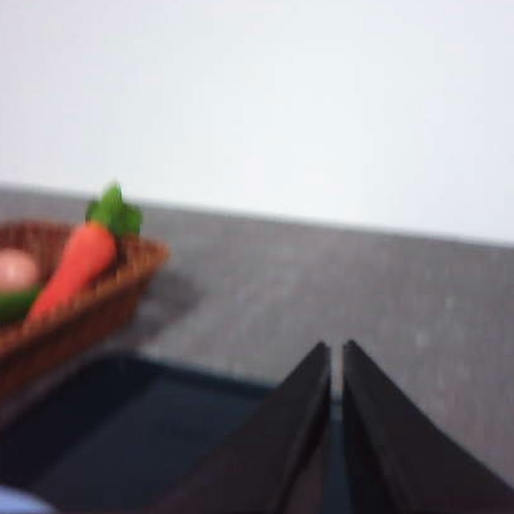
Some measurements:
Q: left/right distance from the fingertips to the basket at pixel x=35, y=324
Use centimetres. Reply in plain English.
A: 20.4 cm to the left, approximately.
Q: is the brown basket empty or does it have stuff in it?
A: it has some colourful food-like items in it.
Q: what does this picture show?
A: a blurry view of a grey surface with a brown basket of toy-looking vegetables on the left, a dark flat tray-like thing in front, and dark gripper fingers at the bottom.
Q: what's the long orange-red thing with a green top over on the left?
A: a toy carrot
